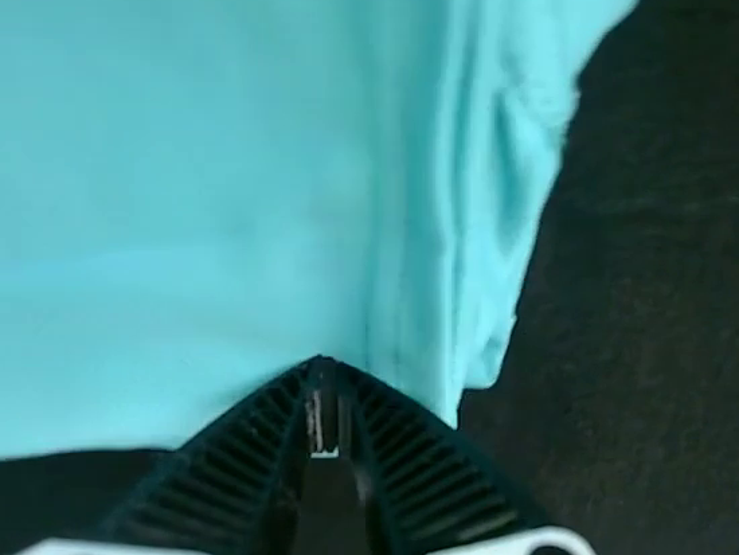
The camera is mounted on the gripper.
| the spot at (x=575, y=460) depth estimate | 6.2in |
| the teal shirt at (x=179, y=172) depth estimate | 4.9in |
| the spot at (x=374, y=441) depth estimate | 4.0in |
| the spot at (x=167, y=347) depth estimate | 5.5in |
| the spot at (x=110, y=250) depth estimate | 5.2in |
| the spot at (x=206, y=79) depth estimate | 4.6in |
